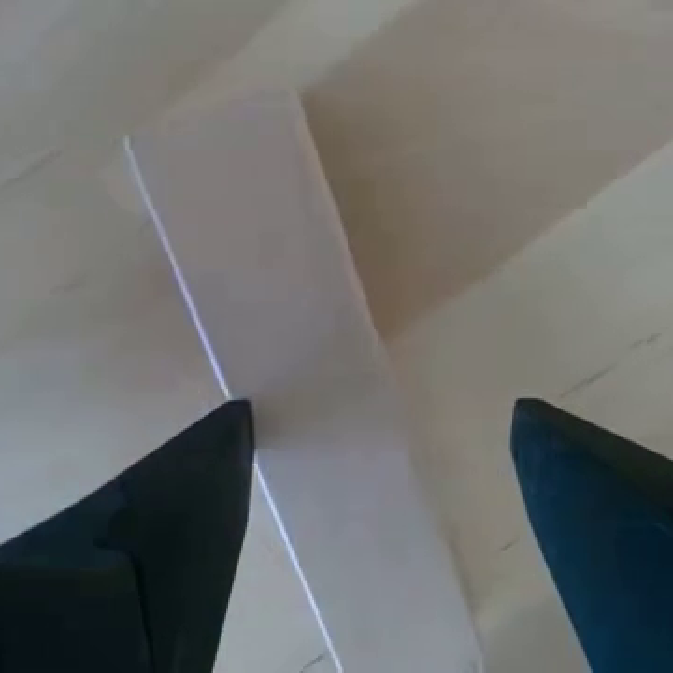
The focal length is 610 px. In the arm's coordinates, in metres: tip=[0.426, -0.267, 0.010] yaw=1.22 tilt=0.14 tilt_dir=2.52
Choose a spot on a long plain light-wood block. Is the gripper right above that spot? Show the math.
Long plain light-wood block: pixel (264, 318)
Where the gripper would land: (368, 413)
Gap right in the image ≈ -0.020 m
Gap up in the image ≈ 0.019 m
Image right, in the arm's axes = (cos(yaw), sin(yaw)) = (cos(1.22), sin(1.22)) = (0.344, 0.939)
Image up, in the arm's axes = (-sin(yaw), cos(yaw)) = (-0.939, 0.344)
Move = gap right × image right + gap up × image up = -0.020 × (0.344, 0.939) + 0.019 × (-0.939, 0.344) = (-0.025, -0.012) m
Target = tip + move = (0.426, -0.267) + (-0.025, -0.012) = (0.401, -0.279) m
Length of the move = √((-0.025)² + (-0.012)²) = 0.028 m
Lined up (within 0.02 m)? 0.028 ≥ 0.02, so no
